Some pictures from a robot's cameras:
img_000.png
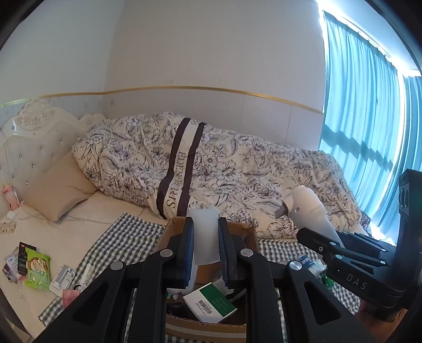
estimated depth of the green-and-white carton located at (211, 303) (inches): 10
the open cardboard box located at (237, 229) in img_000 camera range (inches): 16
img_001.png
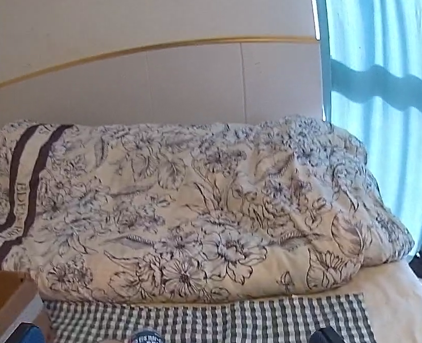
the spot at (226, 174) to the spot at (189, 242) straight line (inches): 9
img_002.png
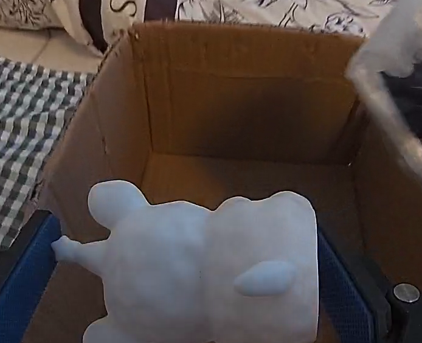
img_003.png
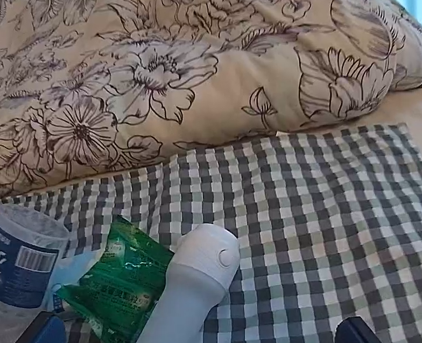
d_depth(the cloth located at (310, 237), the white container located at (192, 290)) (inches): 2
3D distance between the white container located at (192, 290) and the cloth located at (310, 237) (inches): 4
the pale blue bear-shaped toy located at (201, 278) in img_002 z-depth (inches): 3
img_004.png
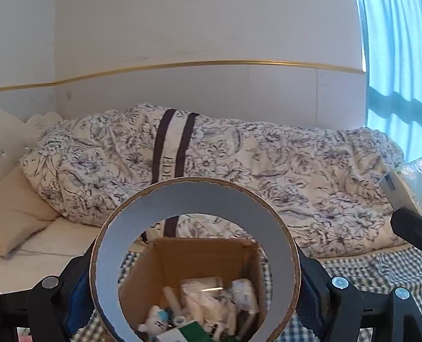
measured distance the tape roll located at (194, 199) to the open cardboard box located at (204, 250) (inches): 16
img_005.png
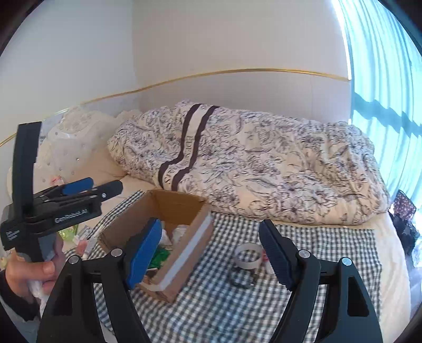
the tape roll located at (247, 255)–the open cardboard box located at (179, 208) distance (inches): 10
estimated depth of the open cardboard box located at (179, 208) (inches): 20
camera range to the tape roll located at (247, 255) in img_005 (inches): 17
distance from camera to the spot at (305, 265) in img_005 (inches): 3
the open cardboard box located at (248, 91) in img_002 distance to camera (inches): 12
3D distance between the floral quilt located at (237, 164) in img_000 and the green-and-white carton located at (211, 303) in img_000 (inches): 26
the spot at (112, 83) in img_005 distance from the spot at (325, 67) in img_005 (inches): 75
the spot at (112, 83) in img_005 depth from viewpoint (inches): 49
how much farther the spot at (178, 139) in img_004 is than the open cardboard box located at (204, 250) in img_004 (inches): 16
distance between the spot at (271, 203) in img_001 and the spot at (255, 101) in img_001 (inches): 29
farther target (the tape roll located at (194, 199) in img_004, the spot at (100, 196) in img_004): spot at (100, 196) in img_004
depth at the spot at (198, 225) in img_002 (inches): 4
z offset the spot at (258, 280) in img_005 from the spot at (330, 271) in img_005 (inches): 11
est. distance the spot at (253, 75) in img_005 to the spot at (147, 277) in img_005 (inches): 51
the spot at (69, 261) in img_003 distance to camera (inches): 10
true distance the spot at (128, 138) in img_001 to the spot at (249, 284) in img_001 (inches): 24
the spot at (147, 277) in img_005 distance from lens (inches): 10
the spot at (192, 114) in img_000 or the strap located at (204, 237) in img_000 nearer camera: strap located at (204, 237) in img_000
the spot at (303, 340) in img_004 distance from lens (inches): 14
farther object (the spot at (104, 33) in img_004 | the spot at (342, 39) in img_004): spot at (104, 33) in img_004
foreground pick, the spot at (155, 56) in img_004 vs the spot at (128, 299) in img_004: spot at (128, 299) in img_004
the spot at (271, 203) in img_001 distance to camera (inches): 26
